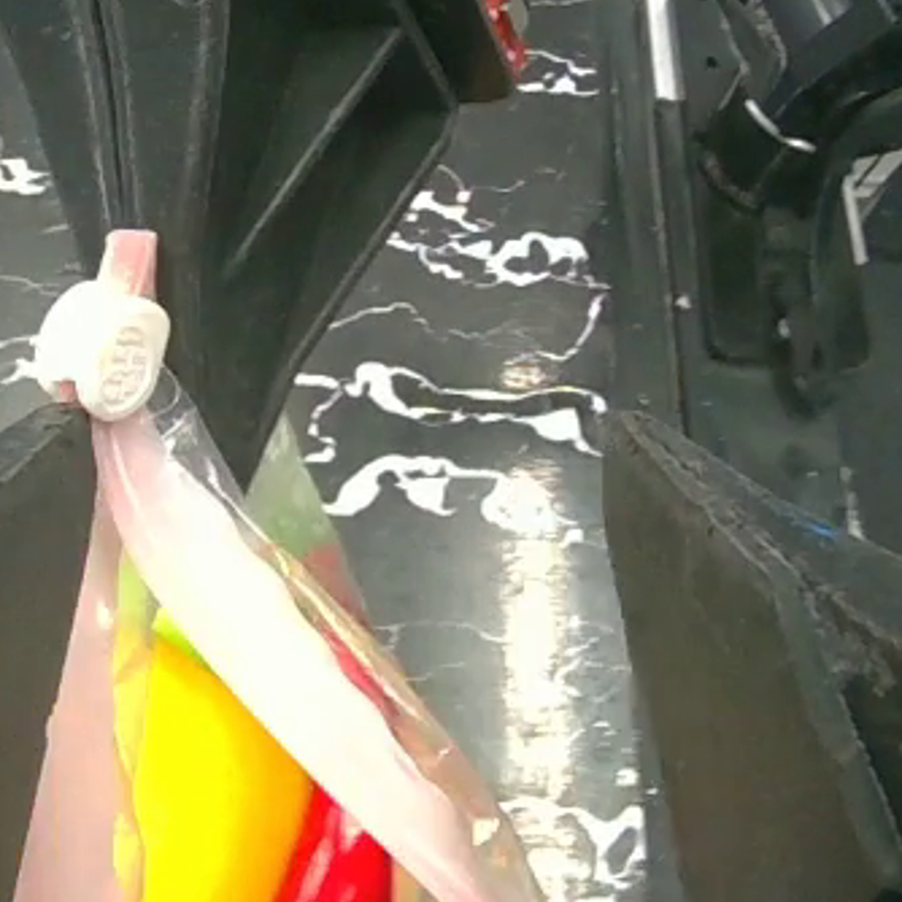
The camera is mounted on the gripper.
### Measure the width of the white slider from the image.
Around 15 mm across.

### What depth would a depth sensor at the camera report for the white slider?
Roughly 141 mm.

